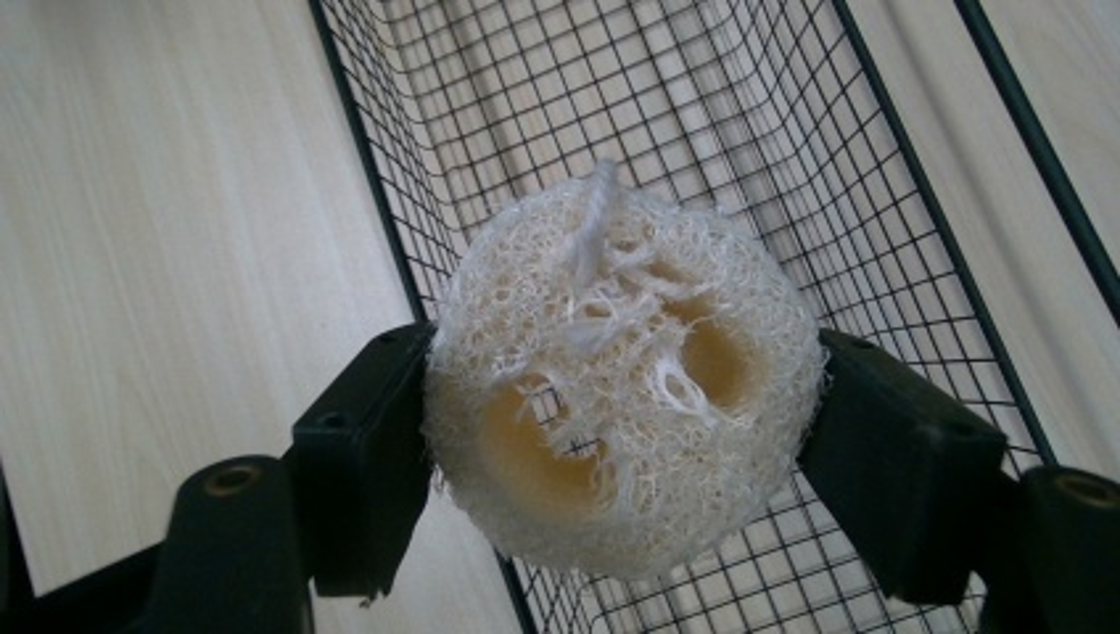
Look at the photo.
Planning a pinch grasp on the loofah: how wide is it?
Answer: approximately 5.6 cm
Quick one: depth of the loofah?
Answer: approximately 8.0 cm
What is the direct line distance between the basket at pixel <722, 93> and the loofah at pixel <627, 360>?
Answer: approximately 20.0 cm
